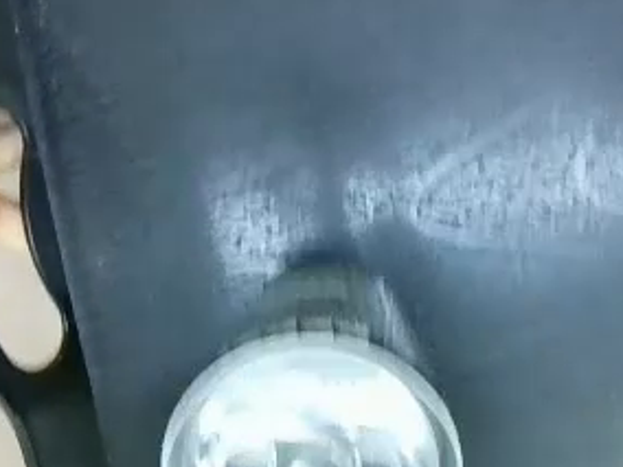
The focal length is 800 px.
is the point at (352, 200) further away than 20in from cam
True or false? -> False.
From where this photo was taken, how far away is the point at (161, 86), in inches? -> Maybe 10.4in.
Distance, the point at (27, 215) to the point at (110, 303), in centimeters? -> It comes to 4.3cm.
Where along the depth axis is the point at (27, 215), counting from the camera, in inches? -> Depth: 10.1in.
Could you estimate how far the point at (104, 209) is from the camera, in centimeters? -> 27.0cm, roughly.
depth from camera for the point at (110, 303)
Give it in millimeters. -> It's roughly 274mm from the lens.
